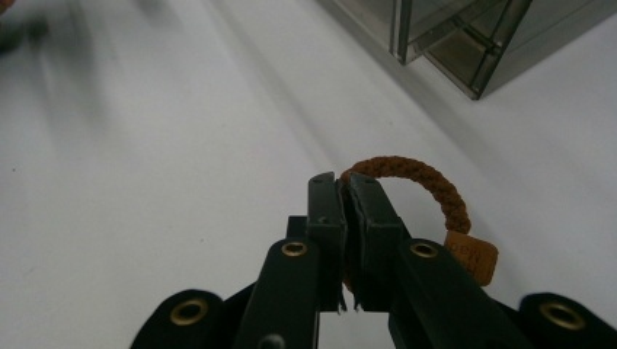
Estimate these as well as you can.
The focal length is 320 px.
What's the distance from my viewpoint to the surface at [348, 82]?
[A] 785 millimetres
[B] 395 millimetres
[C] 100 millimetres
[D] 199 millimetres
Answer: D
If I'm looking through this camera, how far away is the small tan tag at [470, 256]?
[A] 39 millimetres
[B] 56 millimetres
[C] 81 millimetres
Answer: C
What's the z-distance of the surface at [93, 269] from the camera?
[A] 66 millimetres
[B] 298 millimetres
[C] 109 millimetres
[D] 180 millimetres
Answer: D
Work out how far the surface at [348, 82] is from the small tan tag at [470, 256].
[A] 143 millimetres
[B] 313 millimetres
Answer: A
